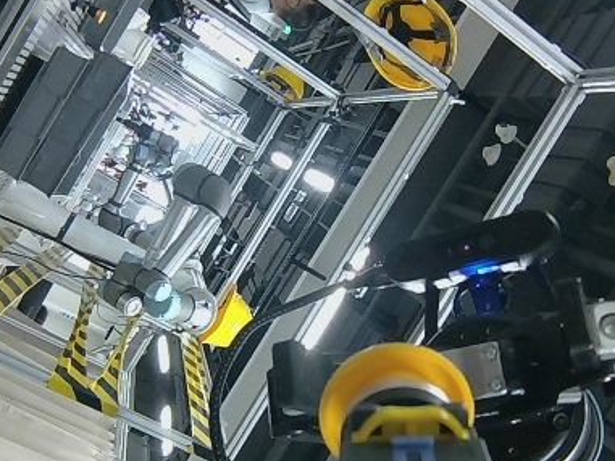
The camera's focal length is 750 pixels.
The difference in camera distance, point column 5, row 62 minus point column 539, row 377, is one hundred fifty-two centimetres.
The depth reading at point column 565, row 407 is twenty-seven centimetres.
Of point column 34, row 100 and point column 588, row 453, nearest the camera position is point column 588, row 453.
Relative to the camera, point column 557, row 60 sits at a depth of one hundred forty-six centimetres.
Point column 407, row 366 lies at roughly nineteen centimetres from the camera.
